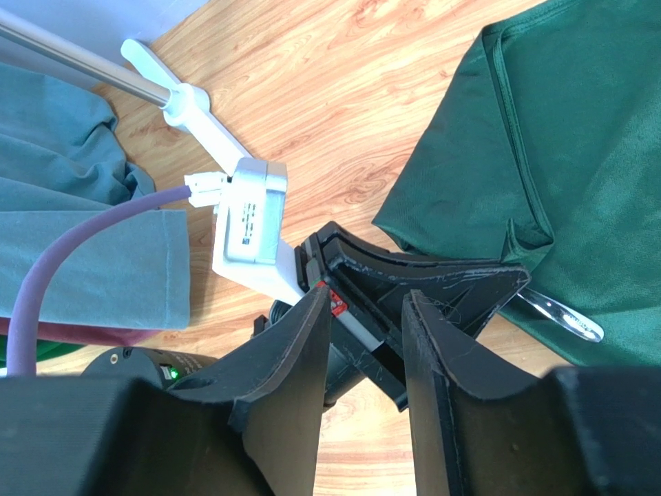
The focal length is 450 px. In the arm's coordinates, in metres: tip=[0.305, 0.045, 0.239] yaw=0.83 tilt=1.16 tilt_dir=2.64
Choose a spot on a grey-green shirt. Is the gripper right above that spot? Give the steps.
Grey-green shirt: at (24, 249)
Where the gripper would land: (476, 316)
Gap right in the image ≈ -0.353 m
Gap up in the image ≈ 0.065 m
Image right, in the arm's axes = (cos(yaw), sin(yaw)) = (cos(0.83), sin(0.83)) = (0.675, 0.738)
Image up, in the arm's axes = (-sin(yaw), cos(yaw)) = (-0.738, 0.675)
Move = gap right * image right + gap up * image up = -0.353 * (0.675, 0.738) + 0.065 * (-0.738, 0.675) = (-0.286, -0.217) m
Goal = tip + move = (0.305, 0.045) + (-0.286, -0.217) = (0.019, -0.172) m
Distance to move = sqrt((-0.286)^2 + (-0.217)^2) = 0.359 m
Lined up (within 0.02 m)? 0.359 >= 0.02, so no
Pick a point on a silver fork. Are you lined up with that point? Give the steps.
Silver fork: at (564, 314)
Where the gripper would land: (476, 316)
Gap right in the image ≈ 0.038 m
Gap up in the image ≈ 0.005 m
Image right, in the arm's axes = (cos(yaw), sin(yaw)) = (cos(0.83), sin(0.83)) = (0.675, 0.738)
Image up, in the arm's axes = (-sin(yaw), cos(yaw)) = (-0.738, 0.675)
Move = gap right * image right + gap up * image up = 0.038 * (0.675, 0.738) + 0.005 * (-0.738, 0.675) = (0.022, 0.031) m
Goal = tip + move = (0.305, 0.045) + (0.022, 0.031) = (0.327, 0.076) m
Distance to move = sqrt(0.022^2 + 0.031^2) = 0.038 m
Lined up (within 0.02 m)? 0.038 >= 0.02, so no
